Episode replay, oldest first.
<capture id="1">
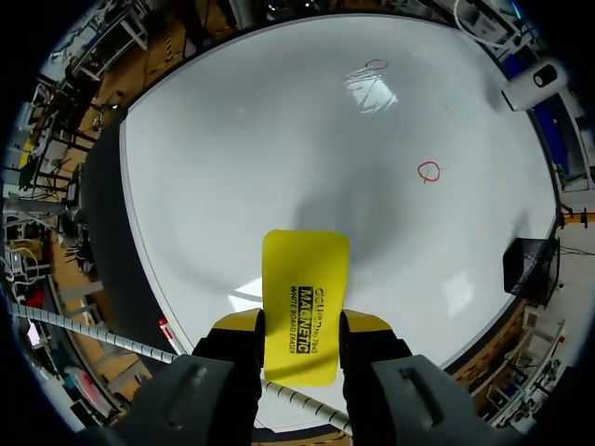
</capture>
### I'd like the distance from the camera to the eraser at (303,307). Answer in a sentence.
The range from the camera to the eraser at (303,307) is 10.3 cm.

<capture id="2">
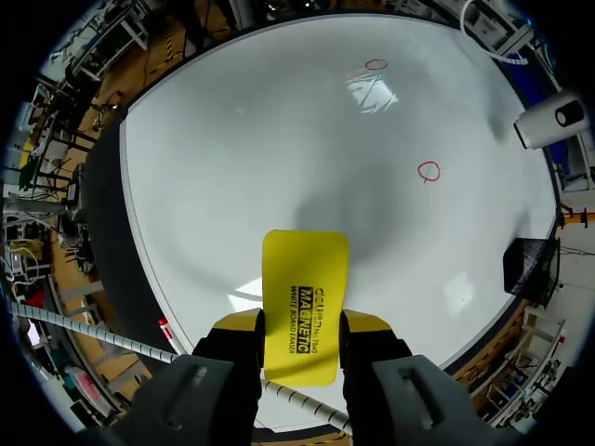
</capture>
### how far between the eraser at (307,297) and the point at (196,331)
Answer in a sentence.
From the eraser at (307,297) to the point at (196,331) it is 17.0 cm.

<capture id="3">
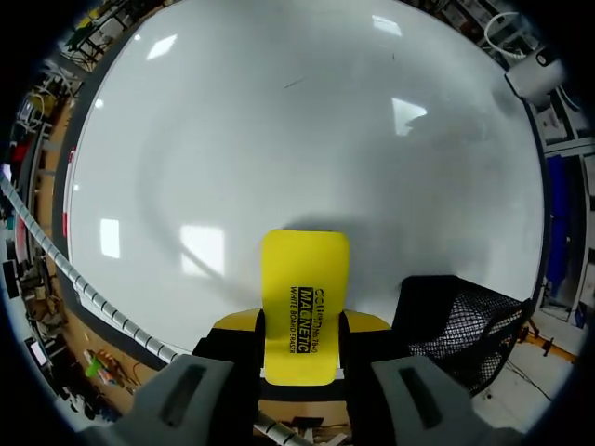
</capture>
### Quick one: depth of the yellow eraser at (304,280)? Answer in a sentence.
Along the camera's viewing axis, the yellow eraser at (304,280) is 10.9 cm out.

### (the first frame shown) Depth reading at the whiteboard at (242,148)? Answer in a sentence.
The whiteboard at (242,148) has a depth from the camera of 18.1 cm.

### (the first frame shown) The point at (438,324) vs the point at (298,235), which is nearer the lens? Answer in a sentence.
Of the point at (438,324) and the point at (298,235), the one in front from the camera's view is the point at (298,235).

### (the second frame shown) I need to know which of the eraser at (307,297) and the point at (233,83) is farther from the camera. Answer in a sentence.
Between the point at (233,83) and the eraser at (307,297), the one that lies farther from the camera is the point at (233,83).

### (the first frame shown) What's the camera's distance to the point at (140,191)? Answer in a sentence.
The camera sees the point at (140,191) at a depth of 18.4 cm.

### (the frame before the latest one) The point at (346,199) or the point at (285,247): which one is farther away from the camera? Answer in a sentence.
Between the point at (346,199) and the point at (285,247), the greater distance from the camera belongs to the point at (346,199).

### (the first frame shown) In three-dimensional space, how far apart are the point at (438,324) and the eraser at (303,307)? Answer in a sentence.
As the crow flies, the point at (438,324) to the eraser at (303,307) is 19.8 cm.

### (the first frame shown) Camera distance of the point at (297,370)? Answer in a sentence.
The image puts the point at (297,370) at a depth of 10.4 cm.

